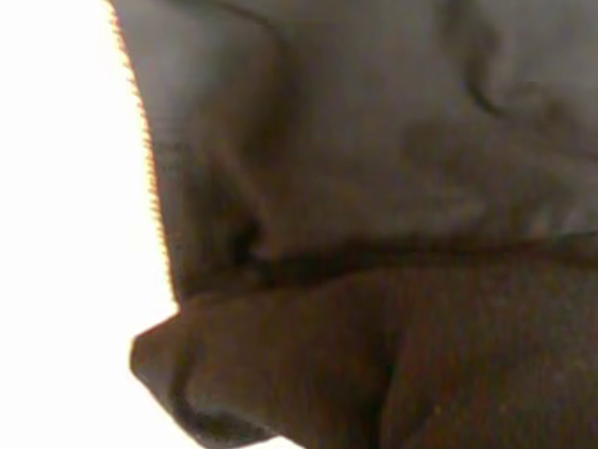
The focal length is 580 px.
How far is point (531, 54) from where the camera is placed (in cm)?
14.7

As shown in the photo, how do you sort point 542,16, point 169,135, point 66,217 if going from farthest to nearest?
point 66,217, point 169,135, point 542,16

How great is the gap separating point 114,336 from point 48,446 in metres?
0.062

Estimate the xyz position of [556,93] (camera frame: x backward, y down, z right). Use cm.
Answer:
(-14.8, -3.6, 7.0)

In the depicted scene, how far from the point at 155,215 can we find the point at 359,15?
87mm

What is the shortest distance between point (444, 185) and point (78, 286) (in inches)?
4.96

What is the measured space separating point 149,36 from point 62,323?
0.105 m

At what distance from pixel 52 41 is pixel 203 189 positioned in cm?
5.8

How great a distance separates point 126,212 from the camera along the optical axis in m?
0.190

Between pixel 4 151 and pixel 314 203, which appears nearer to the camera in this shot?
pixel 314 203

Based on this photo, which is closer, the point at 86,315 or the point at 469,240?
the point at 469,240

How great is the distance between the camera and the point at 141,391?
21.7 centimetres

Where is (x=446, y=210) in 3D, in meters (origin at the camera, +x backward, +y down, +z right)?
(-0.157, -0.004, 0.041)

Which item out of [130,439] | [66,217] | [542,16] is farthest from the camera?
[130,439]

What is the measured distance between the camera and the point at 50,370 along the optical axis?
220mm

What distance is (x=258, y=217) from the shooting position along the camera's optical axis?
167 millimetres

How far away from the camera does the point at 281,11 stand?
0.513 ft

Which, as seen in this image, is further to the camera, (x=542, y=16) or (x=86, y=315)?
(x=86, y=315)

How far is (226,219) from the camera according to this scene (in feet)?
0.561

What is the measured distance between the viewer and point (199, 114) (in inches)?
6.55

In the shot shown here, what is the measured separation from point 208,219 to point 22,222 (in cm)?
6.6

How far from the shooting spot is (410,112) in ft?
0.514

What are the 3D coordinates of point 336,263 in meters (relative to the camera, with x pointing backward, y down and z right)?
(-0.161, 0.011, 0.011)
